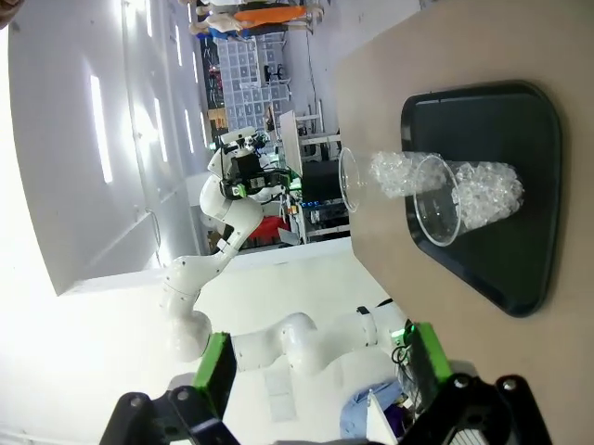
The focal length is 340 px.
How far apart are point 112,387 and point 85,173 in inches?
56.96

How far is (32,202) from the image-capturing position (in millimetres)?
1407

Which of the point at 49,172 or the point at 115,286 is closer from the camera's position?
the point at 115,286

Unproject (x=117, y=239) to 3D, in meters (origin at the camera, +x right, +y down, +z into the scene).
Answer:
(-1.317, 0.048, 2.347)

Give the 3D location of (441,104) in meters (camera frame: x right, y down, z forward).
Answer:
(0.244, -0.209, 0.485)

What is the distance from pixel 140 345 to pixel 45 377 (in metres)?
0.647

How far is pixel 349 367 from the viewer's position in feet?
4.597

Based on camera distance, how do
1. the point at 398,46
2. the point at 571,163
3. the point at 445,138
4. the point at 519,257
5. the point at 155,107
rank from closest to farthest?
the point at 571,163
the point at 519,257
the point at 445,138
the point at 398,46
the point at 155,107

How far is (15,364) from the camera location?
124.4cm

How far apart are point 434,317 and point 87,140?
94.80 inches

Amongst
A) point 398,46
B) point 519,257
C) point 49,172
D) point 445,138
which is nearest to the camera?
point 519,257

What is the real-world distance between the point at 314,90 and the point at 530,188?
191.09 inches

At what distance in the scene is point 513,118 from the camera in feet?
1.058

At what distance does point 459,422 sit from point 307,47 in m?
5.238

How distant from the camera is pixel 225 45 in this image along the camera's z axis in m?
5.527

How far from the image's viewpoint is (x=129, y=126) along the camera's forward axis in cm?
284.1

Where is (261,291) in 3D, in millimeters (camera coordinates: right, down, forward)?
(-119, 236, 1352)

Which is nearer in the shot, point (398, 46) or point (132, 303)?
point (398, 46)

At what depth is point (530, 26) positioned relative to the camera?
0.788ft

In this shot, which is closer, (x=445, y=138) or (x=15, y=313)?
(x=445, y=138)

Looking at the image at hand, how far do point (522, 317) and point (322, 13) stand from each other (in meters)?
4.096

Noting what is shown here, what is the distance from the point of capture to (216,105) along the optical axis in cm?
571.1

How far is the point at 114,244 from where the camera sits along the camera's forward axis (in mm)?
2277
